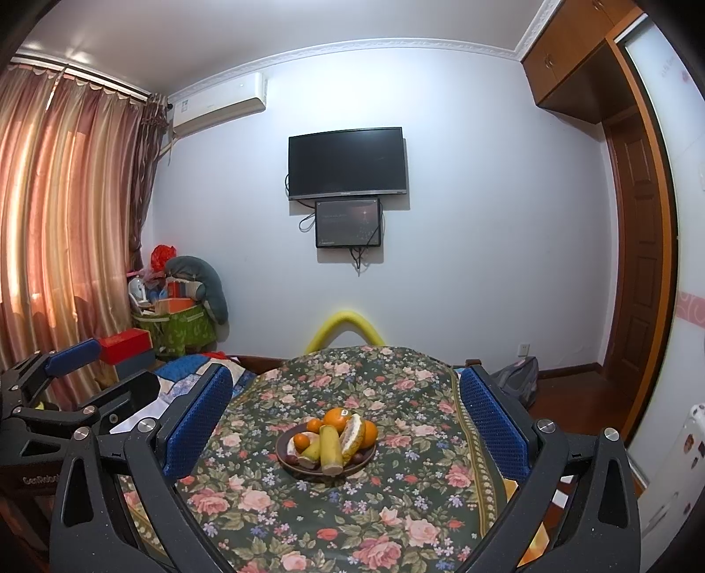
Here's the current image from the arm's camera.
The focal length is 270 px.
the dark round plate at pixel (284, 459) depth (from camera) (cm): 43
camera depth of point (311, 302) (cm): 177
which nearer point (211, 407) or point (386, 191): point (211, 407)
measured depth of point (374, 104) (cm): 149
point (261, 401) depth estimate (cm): 72
